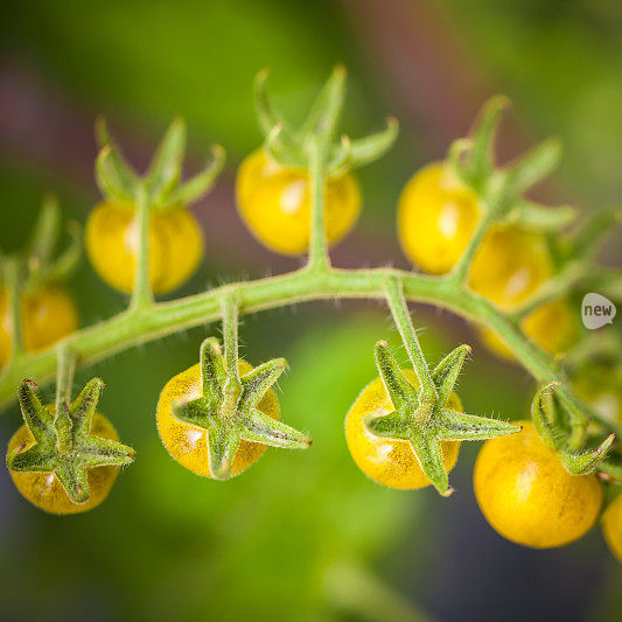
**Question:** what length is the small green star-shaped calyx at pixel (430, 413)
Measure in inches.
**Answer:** 0.6 in

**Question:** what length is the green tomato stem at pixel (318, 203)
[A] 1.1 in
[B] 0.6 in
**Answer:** [B]

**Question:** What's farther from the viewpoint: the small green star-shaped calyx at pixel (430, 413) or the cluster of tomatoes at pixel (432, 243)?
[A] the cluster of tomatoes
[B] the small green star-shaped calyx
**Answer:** [A]

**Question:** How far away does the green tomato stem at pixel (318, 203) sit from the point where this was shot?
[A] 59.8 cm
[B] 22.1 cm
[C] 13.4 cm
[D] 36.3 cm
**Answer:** [C]

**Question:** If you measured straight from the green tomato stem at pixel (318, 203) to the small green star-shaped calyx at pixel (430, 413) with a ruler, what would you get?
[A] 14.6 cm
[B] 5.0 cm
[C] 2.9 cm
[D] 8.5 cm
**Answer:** [C]

